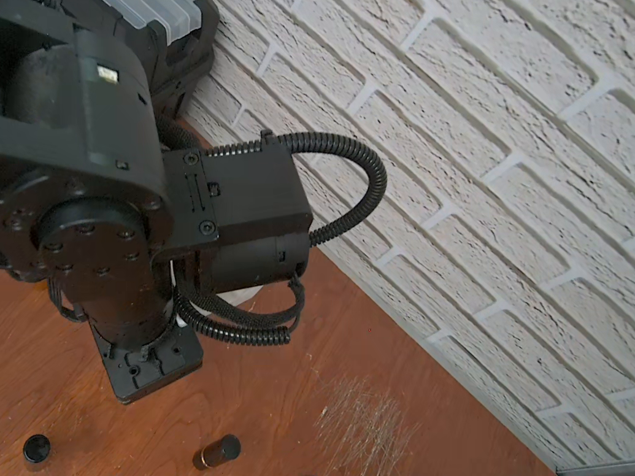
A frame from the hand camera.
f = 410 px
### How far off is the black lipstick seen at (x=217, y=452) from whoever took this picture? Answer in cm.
Roughly 35.8 centimeters.

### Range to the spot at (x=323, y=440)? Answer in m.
The depth is 0.497 meters.

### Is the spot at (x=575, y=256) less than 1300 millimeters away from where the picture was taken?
Yep

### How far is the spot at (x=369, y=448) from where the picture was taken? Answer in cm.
The depth is 52.8 centimeters.

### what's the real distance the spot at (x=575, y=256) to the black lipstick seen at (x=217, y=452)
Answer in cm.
It comes to 45.6 centimeters.

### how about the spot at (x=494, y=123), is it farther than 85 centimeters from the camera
Nope

